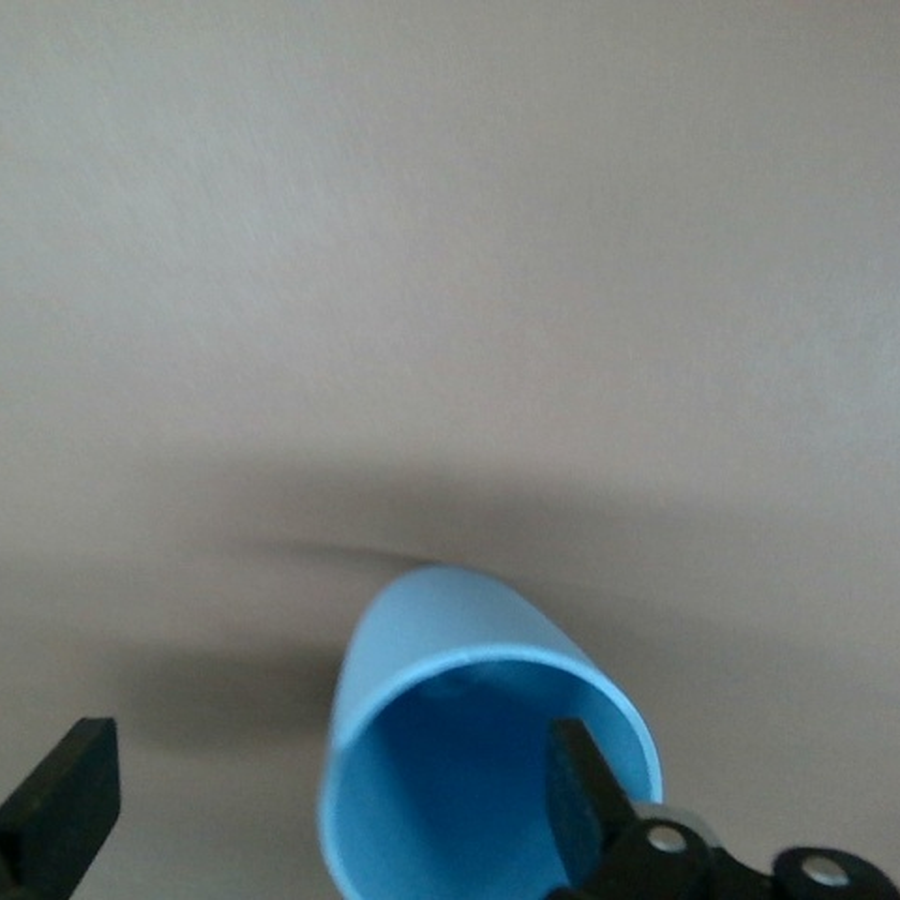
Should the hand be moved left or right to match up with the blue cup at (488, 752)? right
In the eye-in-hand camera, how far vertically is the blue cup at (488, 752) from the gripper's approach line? down: 4.3 centimeters
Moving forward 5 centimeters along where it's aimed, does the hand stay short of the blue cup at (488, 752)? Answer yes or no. yes
